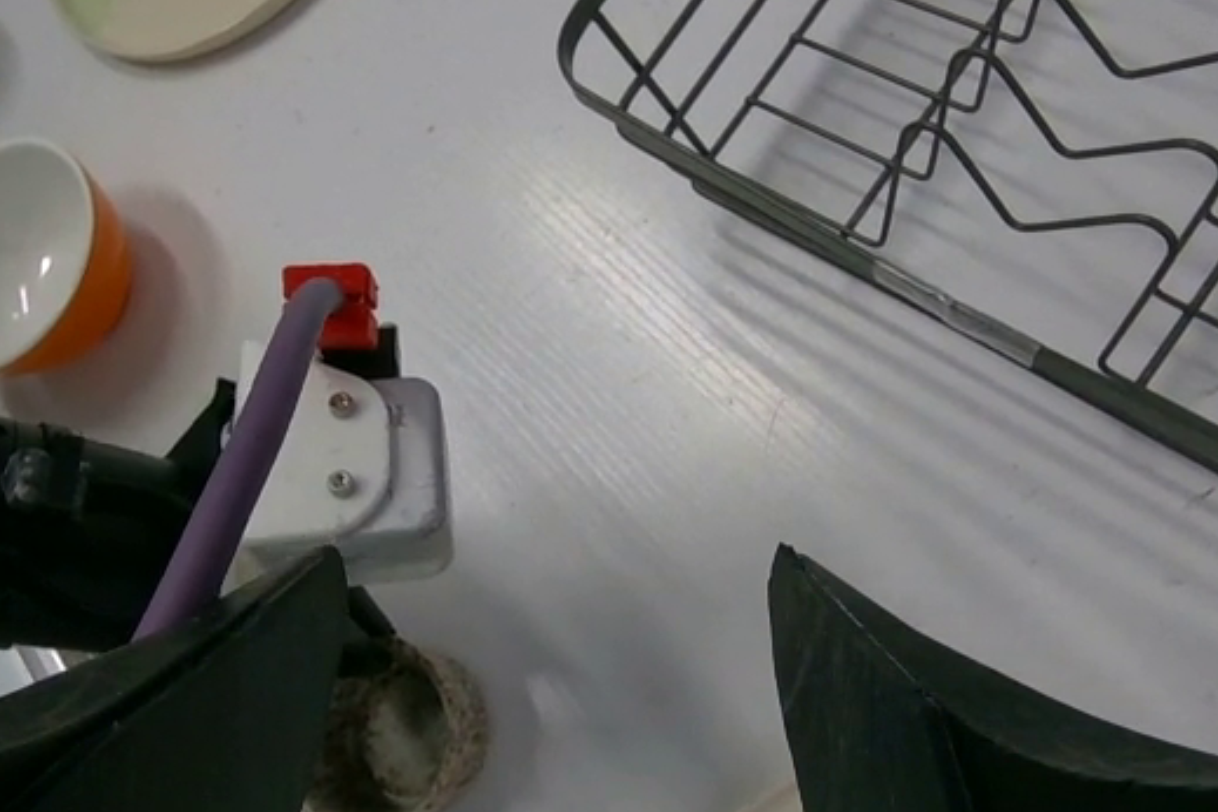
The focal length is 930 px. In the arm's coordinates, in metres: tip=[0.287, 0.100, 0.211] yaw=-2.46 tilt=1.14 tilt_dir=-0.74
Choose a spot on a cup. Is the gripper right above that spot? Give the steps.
Cup: pixel (393, 740)
Where the gripper would land: (745, 634)
Gap right in the picture: about -0.137 m
Gap up in the picture: about -0.041 m
Picture right, in the arm's axes = (cos(yaw), sin(yaw)) = (cos(-2.46), sin(-2.46)) = (-0.777, -0.630)
Picture up, in the arm's axes = (-sin(yaw), cos(yaw)) = (0.630, -0.777)
Move = gap right * picture right + gap up * picture up = -0.137 * (-0.777, -0.630) + (-0.041) * (0.630, -0.777) = (0.081, 0.118) m
Target = tip + move = (0.287, 0.100) + (0.081, 0.118) = (0.368, 0.218) m
Length of the move = sqrt(0.081^2 + 0.118^2) = 0.143 m
Lined up (within 0.02 m)? 0.143 >= 0.02, so no
